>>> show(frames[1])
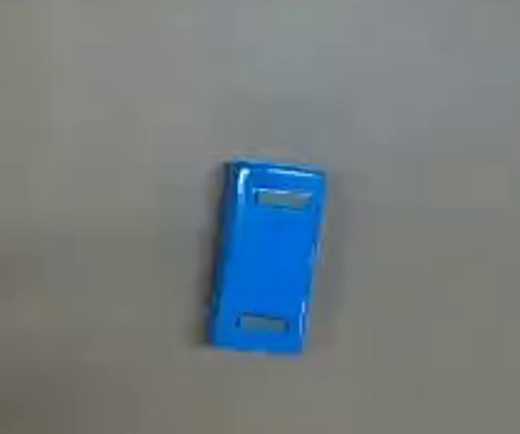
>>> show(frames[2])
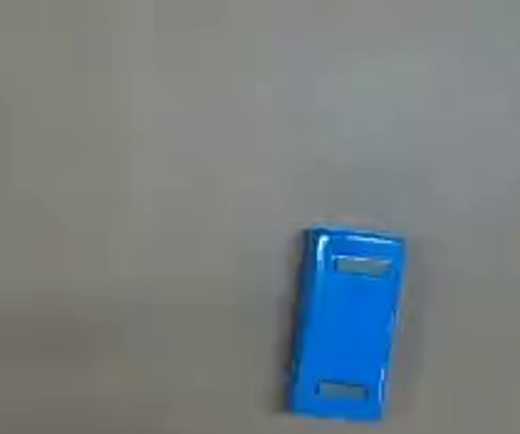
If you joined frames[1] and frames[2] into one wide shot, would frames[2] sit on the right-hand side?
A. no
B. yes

A.

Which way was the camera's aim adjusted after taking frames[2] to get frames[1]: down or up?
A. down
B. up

A.

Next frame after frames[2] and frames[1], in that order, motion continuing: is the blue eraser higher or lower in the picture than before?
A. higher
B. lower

A.

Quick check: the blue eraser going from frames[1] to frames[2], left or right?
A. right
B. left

A.

